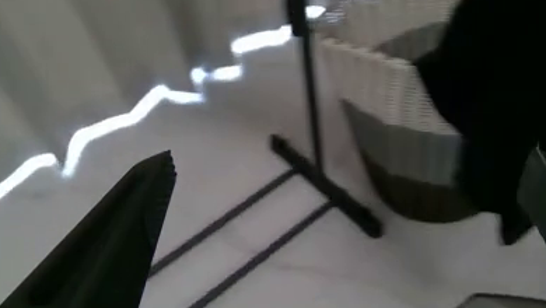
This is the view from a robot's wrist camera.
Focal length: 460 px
what is distance of the spot at (67,182) to the camera
122.5 cm
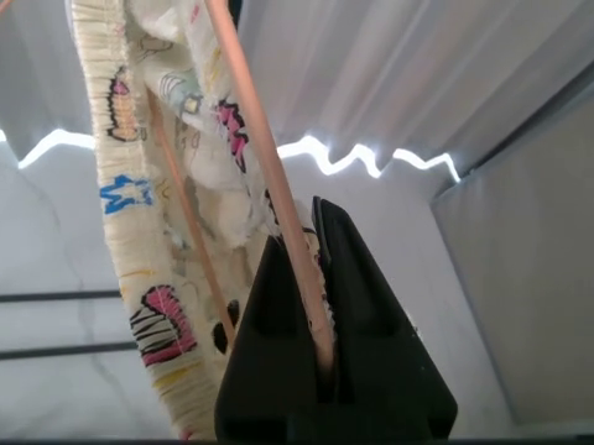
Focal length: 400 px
what is distance of the spot at (34,125) to the camera
110.7 cm
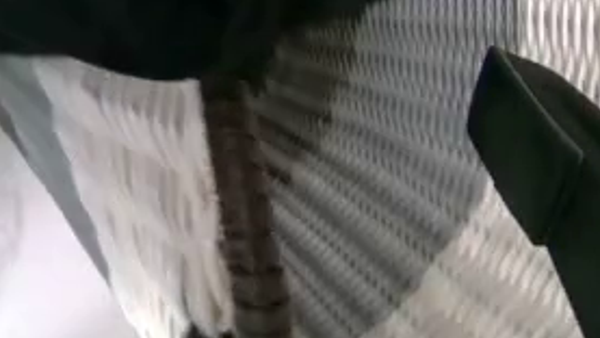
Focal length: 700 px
what is distance of the spot at (328,336) to the camera
53.0 cm
